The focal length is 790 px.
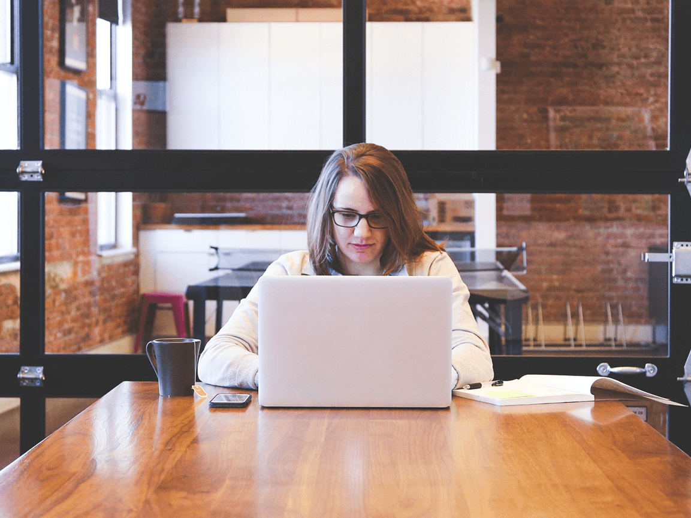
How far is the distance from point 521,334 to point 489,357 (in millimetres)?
924

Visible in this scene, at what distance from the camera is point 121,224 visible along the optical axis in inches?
104

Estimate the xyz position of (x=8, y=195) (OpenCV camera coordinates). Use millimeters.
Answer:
(-1080, -205, 2652)

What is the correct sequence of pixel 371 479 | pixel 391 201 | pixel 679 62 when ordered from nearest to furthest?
pixel 371 479
pixel 391 201
pixel 679 62

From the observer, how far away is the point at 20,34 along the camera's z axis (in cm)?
262

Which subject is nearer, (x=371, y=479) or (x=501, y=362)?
(x=371, y=479)

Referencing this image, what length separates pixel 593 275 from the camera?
8.25 ft

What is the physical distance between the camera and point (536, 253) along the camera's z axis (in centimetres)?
252

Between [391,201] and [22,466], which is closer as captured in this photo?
[22,466]

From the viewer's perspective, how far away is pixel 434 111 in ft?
8.45

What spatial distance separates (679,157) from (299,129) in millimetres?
1206

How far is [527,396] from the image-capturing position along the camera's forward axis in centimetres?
146

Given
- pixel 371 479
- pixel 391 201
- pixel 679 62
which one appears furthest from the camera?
pixel 679 62

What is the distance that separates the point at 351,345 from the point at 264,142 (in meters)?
1.36

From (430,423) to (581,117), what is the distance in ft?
5.17

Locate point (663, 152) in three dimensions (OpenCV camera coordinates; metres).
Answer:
(0.99, -0.33, 2.41)

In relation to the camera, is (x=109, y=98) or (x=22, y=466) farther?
(x=109, y=98)

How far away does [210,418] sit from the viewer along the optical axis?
53.7 inches

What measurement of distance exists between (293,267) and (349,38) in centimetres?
88

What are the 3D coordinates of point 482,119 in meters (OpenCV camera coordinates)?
(0.45, -0.46, 2.58)

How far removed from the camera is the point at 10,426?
2.73m

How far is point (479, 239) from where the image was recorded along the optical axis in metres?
2.55

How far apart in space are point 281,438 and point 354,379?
0.22 m
